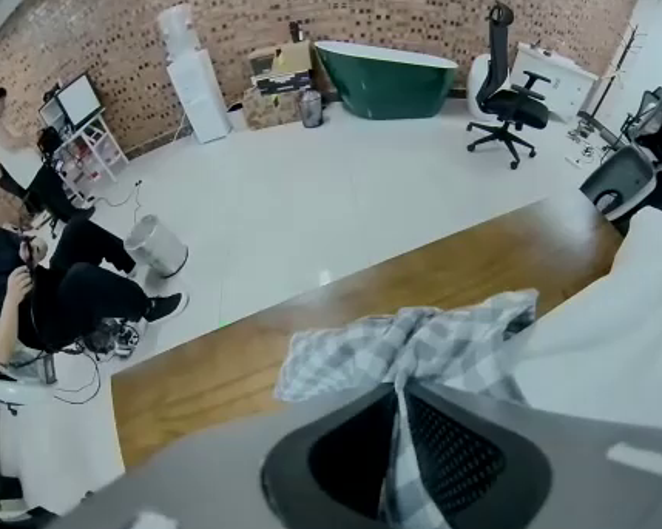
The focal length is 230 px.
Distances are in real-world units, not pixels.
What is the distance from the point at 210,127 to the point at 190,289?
1.658m

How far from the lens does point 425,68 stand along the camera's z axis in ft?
4.991

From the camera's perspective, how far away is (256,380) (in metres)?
0.295

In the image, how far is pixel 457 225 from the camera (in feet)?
3.993

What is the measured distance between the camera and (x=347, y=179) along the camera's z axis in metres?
1.567

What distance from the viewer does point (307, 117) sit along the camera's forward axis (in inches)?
77.53

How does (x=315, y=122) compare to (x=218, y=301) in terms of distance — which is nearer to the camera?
(x=218, y=301)

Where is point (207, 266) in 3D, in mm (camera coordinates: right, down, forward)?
(-736, 7, 1391)

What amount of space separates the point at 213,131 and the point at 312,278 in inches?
76.79

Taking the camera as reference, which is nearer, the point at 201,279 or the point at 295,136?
the point at 201,279

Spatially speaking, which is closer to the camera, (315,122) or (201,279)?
(201,279)

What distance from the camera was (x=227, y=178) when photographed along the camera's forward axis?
1808mm

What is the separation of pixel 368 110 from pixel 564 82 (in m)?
2.569

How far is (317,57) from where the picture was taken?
1.763 metres

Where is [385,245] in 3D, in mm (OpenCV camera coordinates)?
(285, -101, 1232)

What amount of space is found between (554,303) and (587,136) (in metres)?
3.649

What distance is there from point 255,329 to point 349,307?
138mm

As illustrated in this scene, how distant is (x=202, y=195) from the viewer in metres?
1.759

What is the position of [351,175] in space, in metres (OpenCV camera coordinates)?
(0.122, -0.623, 1.588)

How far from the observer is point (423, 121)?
1902 millimetres

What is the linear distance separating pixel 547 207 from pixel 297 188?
1.483 metres
